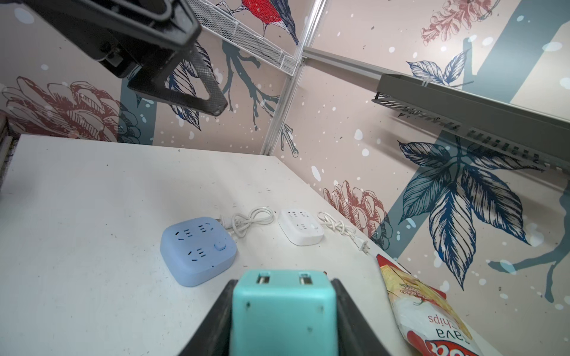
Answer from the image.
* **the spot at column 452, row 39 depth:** 20.0in
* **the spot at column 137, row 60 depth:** 6.6in
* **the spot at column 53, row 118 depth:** 18.5in
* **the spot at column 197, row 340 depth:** 2.4in
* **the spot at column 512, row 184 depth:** 17.3in
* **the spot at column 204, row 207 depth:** 17.2in
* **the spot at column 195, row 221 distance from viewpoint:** 13.8in
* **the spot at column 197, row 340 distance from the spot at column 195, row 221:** 12.5in
